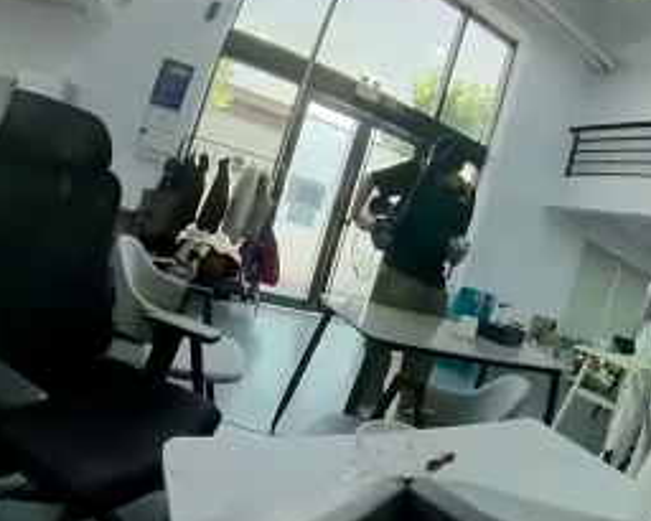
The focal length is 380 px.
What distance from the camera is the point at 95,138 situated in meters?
0.97

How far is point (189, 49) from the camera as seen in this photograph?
3.40 meters

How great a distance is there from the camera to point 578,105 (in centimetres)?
472.4

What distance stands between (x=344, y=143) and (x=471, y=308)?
7.383ft

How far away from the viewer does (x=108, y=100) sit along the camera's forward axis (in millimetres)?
3240

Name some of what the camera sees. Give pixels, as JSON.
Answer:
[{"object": "cup", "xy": [382, 440]}, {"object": "spoon", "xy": [436, 463]}]

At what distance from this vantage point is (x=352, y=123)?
13.759ft

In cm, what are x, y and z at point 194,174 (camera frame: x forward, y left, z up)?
(344.7, 118.2, 77.6)

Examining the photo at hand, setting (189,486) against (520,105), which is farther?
(520,105)

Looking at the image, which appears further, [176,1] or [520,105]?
[520,105]

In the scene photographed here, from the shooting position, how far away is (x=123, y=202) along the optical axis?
3424mm

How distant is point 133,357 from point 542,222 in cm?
511.2

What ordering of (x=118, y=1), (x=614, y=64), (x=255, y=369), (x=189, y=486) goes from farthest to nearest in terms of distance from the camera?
1. (x=614, y=64)
2. (x=118, y=1)
3. (x=255, y=369)
4. (x=189, y=486)

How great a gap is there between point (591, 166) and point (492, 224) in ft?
5.40

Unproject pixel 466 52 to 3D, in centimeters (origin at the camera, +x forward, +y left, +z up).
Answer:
(447.6, -173.6, 275.4)

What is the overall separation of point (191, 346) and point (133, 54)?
3267 millimetres

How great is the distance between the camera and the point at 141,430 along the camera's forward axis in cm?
81.2

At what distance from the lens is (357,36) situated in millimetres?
4049
